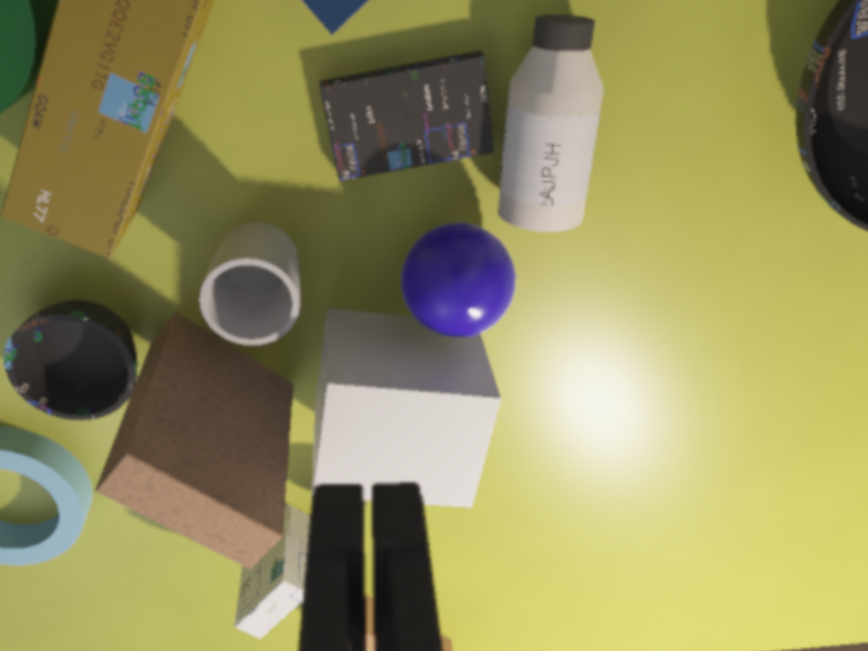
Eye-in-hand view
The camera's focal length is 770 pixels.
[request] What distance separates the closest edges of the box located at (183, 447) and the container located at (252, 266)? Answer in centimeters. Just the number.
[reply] 3.5
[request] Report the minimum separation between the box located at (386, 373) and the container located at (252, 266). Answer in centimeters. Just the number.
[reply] 2.8
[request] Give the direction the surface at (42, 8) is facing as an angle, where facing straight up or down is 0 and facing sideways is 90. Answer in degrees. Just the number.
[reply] 90
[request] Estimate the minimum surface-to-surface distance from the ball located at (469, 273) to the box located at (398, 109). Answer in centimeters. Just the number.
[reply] 3.5
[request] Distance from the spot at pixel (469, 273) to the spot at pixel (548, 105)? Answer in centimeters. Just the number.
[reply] 9.5
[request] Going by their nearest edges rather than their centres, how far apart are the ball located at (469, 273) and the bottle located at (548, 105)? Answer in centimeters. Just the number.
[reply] 1.0
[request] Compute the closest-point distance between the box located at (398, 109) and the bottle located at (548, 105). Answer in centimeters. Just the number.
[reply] 0.6
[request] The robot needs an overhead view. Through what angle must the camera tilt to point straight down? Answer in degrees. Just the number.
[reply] 31
